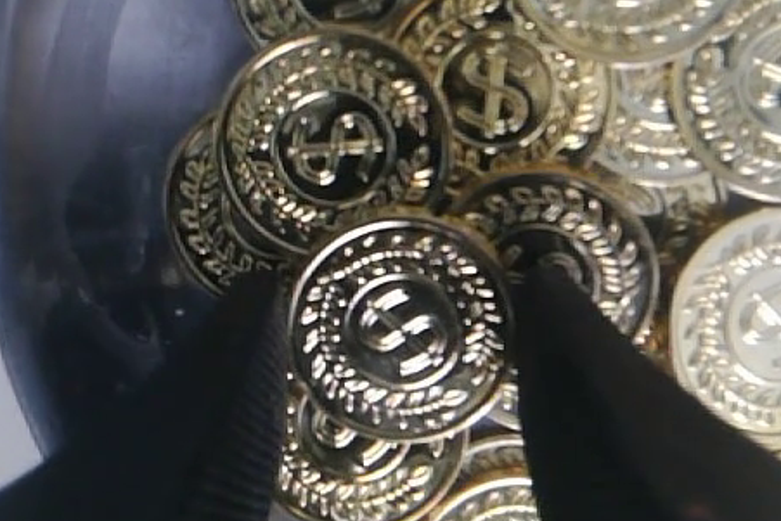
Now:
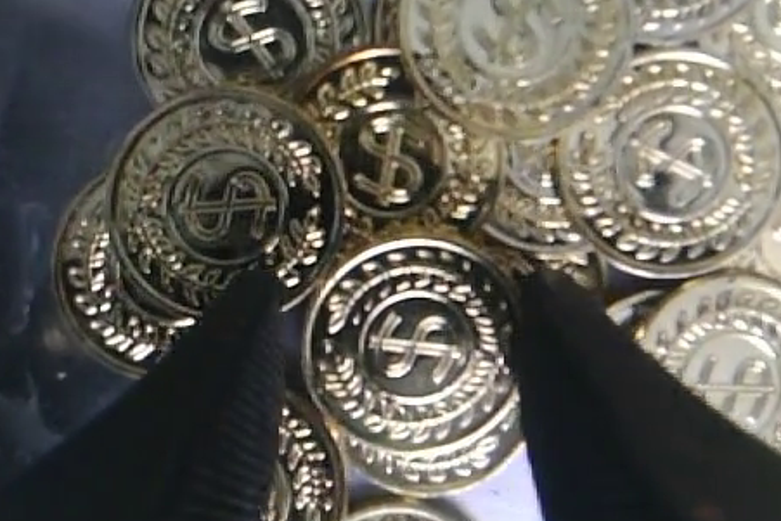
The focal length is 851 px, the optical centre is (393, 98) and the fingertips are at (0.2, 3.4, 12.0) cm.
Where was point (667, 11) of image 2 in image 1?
out of view
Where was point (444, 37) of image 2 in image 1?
out of view
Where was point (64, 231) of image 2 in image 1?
[174, 172]
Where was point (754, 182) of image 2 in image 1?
out of view
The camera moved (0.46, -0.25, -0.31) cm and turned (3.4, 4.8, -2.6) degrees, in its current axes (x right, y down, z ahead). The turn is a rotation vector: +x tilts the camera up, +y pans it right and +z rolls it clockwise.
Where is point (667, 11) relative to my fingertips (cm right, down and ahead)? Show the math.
Same point in image 1: out of view, so can't triangulate
Depth ≈ 12.4 cm
Right of the camera = (x - centre x) × depth / focal length = (667 - 393) × 12.4 / 851 = 4.0 cm
Down from the camera = (y - centre y) × depth / focal length = (11 - 98) × 12.4 / 851 = -1.3 cm
Offset = (right, down, depth) - fingertips = (4.0, -1.3, 12.4) - (0.2, 3.4, 12.0) = (3.8, -4.7, 0.4) cm
Between the fingers? no
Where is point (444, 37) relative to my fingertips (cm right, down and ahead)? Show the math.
Same point in image 1: out of view, so can't triangulate
Depth ≈ 12.1 cm
Right of the camera = (x - centre x) × depth / focal length = (444 - 393) × 12.1 / 851 = 0.7 cm
Down from the camera = (y - centre y) × depth / focal length = (37 - 98) × 12.1 / 851 = -0.9 cm
Offset = (right, down, depth) - fingertips = (0.7, -0.9, 12.1) - (0.2, 3.4, 12.0) = (0.5, -4.3, 0.1) cm
Between the fingers? no
